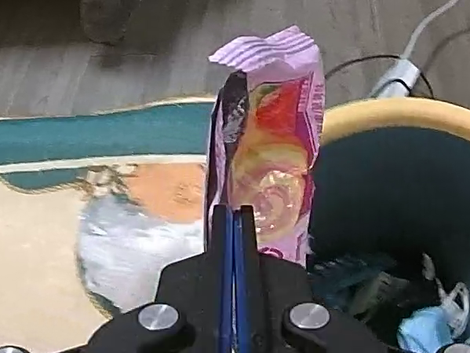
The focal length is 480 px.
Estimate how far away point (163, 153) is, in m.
0.370
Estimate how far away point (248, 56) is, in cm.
12.9
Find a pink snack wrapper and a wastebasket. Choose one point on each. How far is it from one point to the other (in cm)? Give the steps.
Pink snack wrapper: pixel (271, 108), depth ≈ 12.1 cm
Wastebasket: pixel (436, 179), depth ≈ 36.3 cm
Gap in the image plane ≈ 16.7 cm
Depth gap = 36.3 − 12.1 = 24.2 cm
Total distance = √(gap in the image plane² + depth gap²) = √(16.7² + 24.2²) = 29.4 cm
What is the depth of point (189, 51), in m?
0.770
